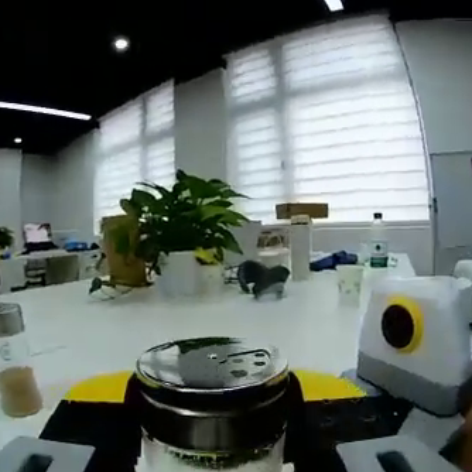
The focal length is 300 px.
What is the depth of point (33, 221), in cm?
451.6
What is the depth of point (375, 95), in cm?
185.3
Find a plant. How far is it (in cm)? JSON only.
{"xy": [188, 216], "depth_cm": 80.3}
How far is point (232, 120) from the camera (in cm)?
262.4
